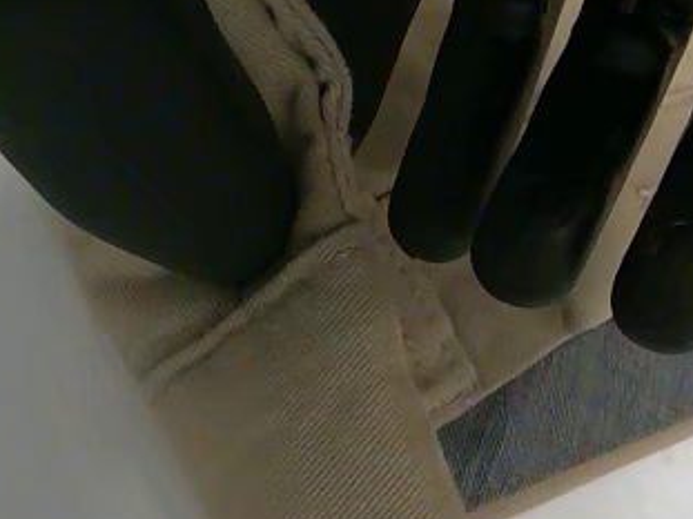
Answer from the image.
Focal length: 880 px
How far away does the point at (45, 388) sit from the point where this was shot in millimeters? 137
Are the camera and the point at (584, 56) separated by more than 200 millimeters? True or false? false
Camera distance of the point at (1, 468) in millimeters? 131
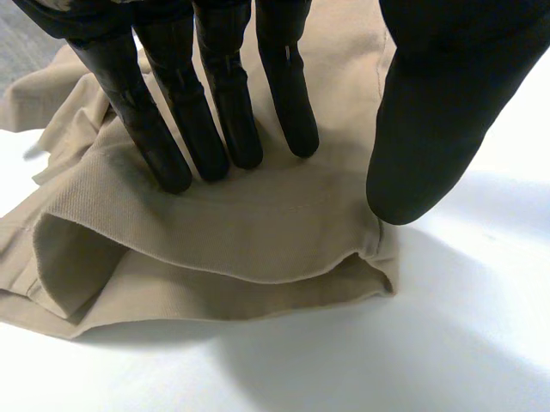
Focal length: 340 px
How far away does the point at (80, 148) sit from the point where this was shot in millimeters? 262
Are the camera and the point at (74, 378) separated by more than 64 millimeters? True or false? true
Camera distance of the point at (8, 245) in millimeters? 185
